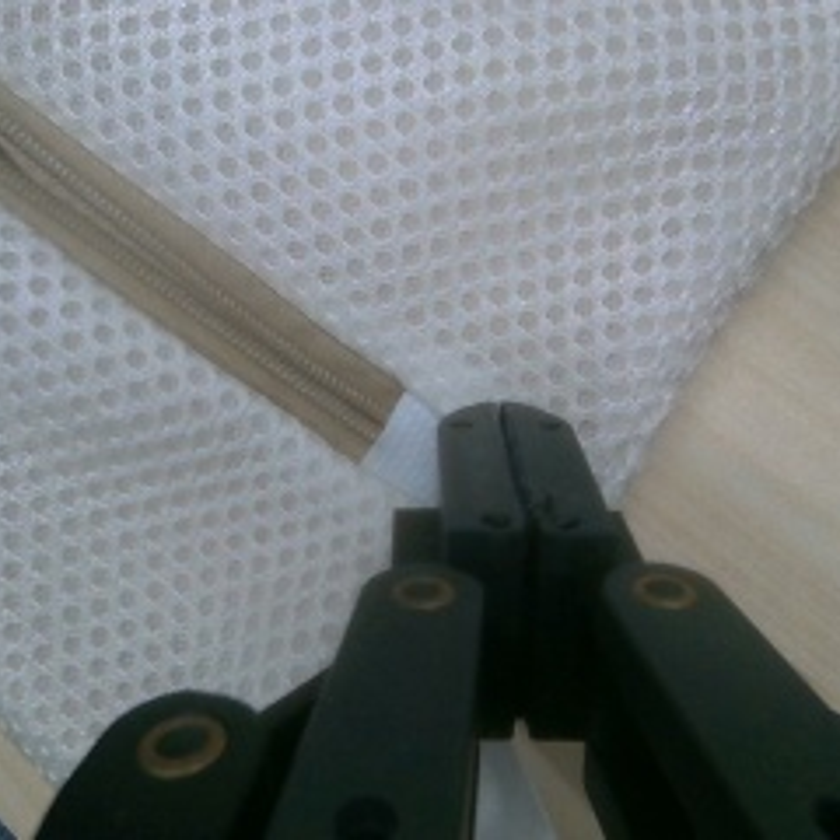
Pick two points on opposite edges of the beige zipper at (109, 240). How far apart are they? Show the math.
True size ~ 1.5 cm
Edge pixels: (88, 268), (146, 193)
Apparent size = sqrt((146 - 88)**2 + (268 - 193)**2) = 95 px
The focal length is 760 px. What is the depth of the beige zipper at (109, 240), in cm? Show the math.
Distance = focal length * true size / apparent size = 760 * 1.5 / 95 = 12.0 cm
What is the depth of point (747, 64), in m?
0.11
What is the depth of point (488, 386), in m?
0.10
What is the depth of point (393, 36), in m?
0.11
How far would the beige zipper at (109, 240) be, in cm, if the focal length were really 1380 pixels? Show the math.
Distance = focal length * true size / apparent size = 1380 * 1.5 / 95 = 21.8 cm
